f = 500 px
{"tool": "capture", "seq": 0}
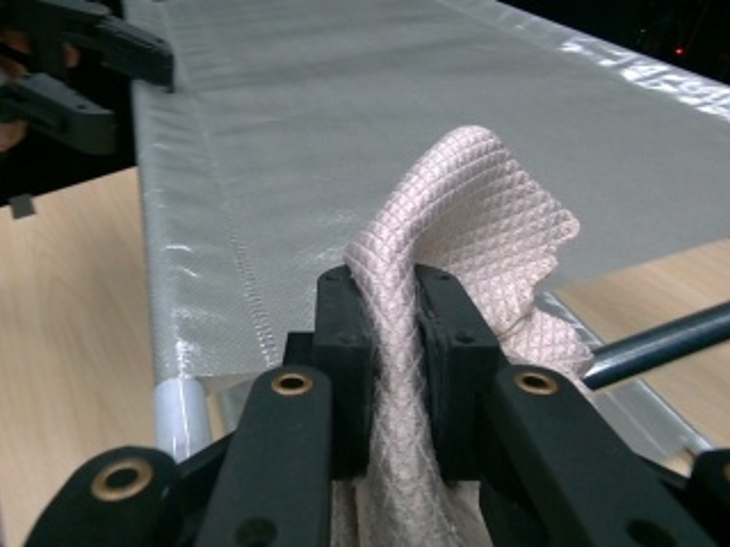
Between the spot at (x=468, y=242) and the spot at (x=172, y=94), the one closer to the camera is the spot at (x=468, y=242).
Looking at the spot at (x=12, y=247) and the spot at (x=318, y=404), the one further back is the spot at (x=12, y=247).
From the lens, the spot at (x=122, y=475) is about 2.2 inches away.
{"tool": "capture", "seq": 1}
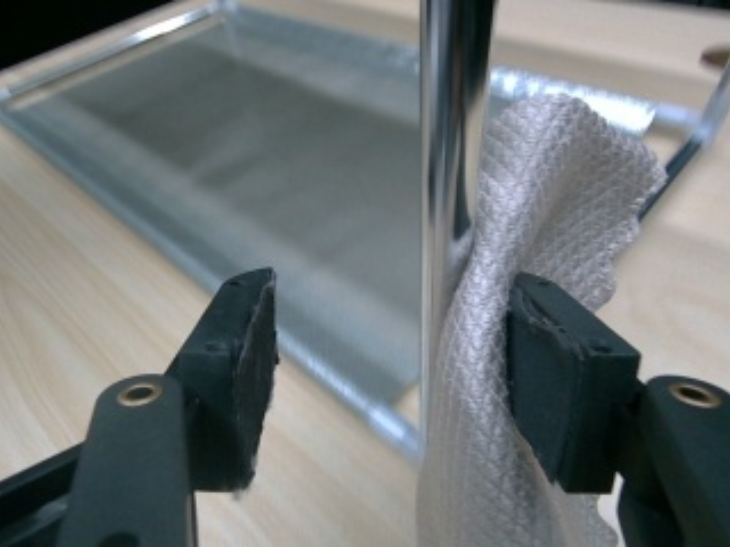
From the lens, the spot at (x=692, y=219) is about 10.1 inches away.
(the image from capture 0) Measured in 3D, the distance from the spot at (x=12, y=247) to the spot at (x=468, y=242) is 18.8 inches.
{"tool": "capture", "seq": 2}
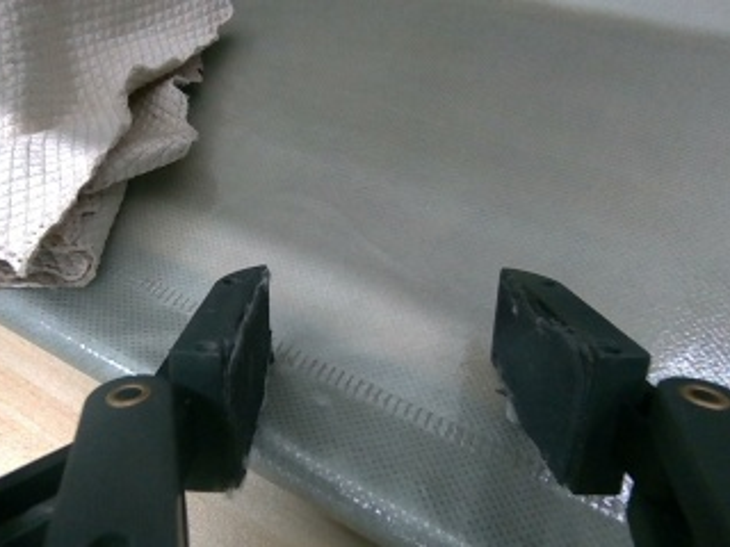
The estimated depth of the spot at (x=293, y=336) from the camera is 4.1 inches.
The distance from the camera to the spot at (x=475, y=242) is 4.7 inches.
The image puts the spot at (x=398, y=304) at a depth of 4.3 inches.
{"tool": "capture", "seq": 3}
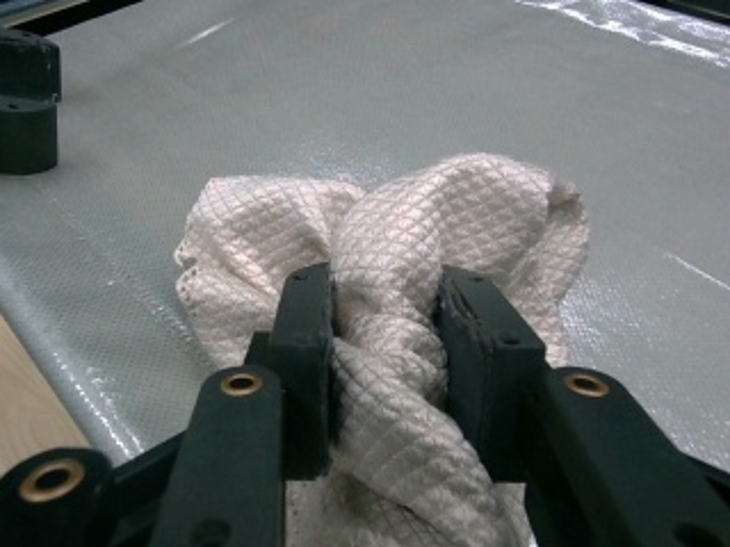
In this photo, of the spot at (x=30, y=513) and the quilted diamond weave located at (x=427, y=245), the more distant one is the quilted diamond weave located at (x=427, y=245).
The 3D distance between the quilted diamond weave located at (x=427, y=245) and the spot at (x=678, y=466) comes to 1.9 inches.
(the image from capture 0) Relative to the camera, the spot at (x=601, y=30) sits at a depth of 64.6 inches.
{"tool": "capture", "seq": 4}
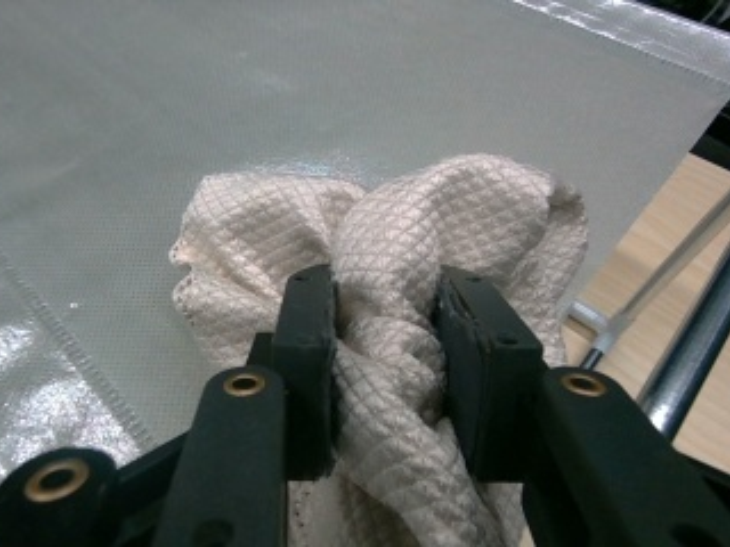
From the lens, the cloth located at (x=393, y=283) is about 3.4 inches away.
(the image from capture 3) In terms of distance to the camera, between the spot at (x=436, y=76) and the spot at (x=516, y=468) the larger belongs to the spot at (x=436, y=76).
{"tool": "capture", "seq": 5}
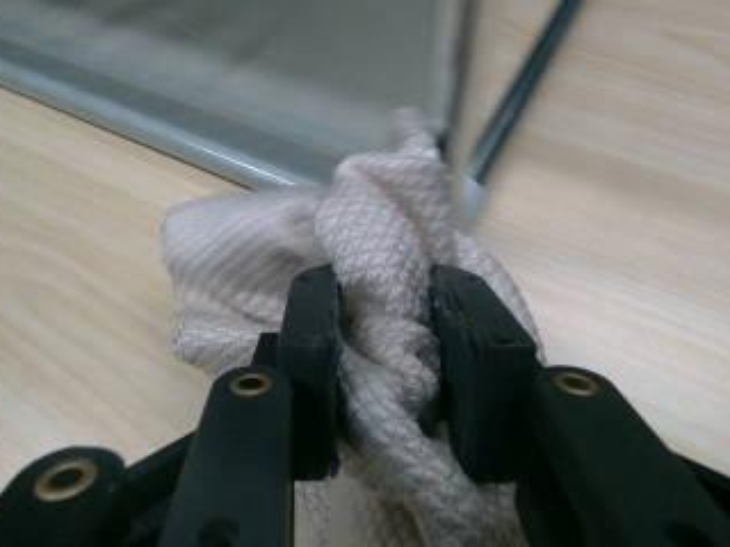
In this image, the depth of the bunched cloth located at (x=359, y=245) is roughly 3.7 inches.
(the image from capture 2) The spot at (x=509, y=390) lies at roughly 3.4 inches from the camera.
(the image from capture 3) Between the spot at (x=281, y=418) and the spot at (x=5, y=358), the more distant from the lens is the spot at (x=5, y=358).
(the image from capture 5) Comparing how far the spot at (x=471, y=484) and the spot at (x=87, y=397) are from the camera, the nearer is the spot at (x=471, y=484).
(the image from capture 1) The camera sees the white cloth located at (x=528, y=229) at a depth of 3.8 inches.
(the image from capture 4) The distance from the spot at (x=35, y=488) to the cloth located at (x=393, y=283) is 2.3 inches.
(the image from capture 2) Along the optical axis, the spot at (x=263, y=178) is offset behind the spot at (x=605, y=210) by 0.9 inches.
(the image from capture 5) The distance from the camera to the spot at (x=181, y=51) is 8.0 inches.
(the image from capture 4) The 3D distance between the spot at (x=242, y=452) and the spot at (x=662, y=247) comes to 16.2 inches.
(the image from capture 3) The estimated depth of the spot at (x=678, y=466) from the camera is 2.1 inches.
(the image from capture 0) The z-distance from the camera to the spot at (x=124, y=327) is 14.8 inches.
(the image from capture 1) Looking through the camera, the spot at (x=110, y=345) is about 8.9 inches away.
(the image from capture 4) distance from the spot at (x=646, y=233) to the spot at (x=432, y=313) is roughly 14.5 inches
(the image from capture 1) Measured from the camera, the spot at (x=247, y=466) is 2.9 inches away.
